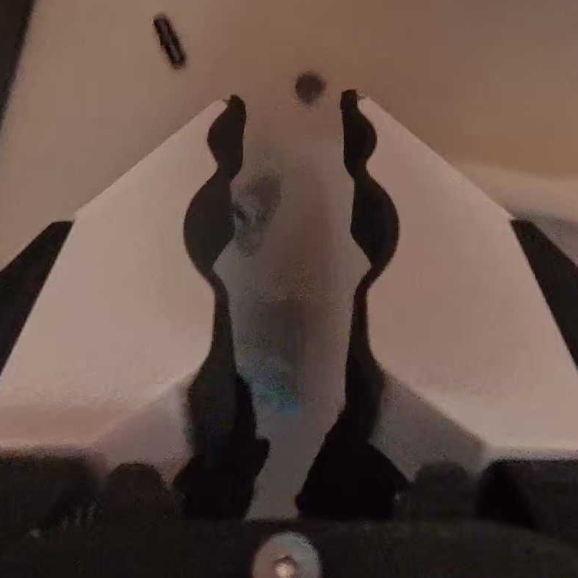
1. Distance of pixel (47, 266) from the lens? Tell me briefly.
I'd estimate 8.6 centimeters.
2. Give an estimate of the distance between pixel (47, 266) and pixel (416, 312). Tell me briefly.
roughly 5.2 centimeters
3. Compare the depth of pixel (402, 452) and pixel (135, 175); which is closer to the camera? Tell me briefly.
Pixel (402, 452) is nearer the lens.
4. Distance between pixel (70, 98) and pixel (58, 19) please
Tell me briefly.
About 2.7 centimeters, straight-line.
5. Which is further off, pixel (70, 98) or pixel (9, 327)? Tell me briefly.
It's pixel (70, 98).
6. Is the gap between the camera and pixel (58, 19) smaller than 8 centimeters? Write 1 for yes and 0 for no.
0
7. Tell me the distance from the viewpoint to pixel (416, 312). Tell me briefly.
8.1 centimeters from the camera.
